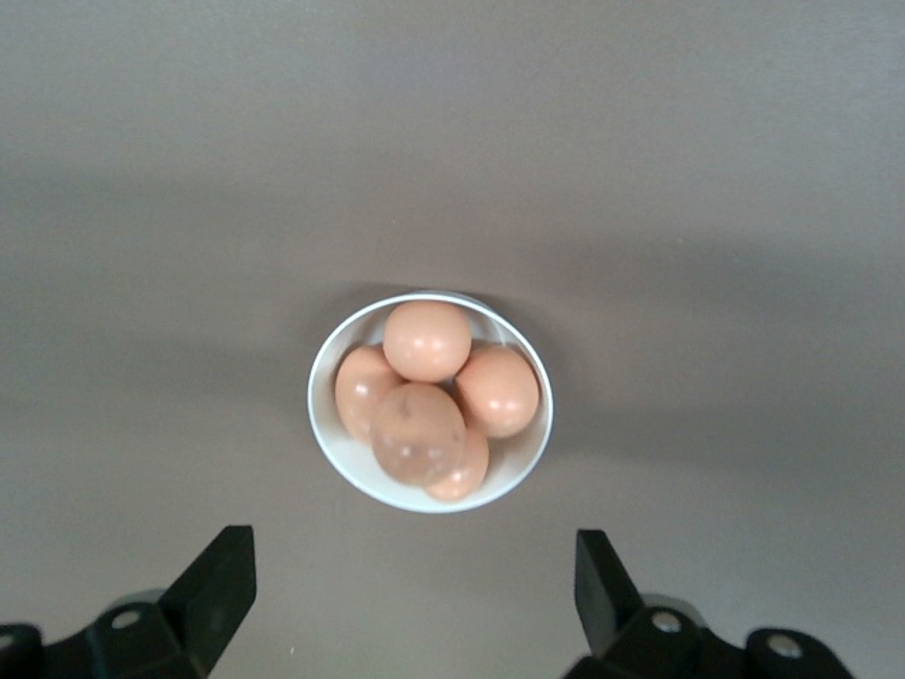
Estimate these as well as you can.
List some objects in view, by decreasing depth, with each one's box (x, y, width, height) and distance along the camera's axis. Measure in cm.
white bowl: [308, 291, 245, 222]; 28.1 cm
brown egg: [426, 429, 63, 73]; 27.1 cm
brown egg: [334, 347, 70, 99]; 26.8 cm
brown egg: [455, 345, 85, 92]; 25.5 cm
brown egg: [383, 300, 88, 82]; 24.3 cm
brown egg: [370, 383, 95, 104]; 23.9 cm

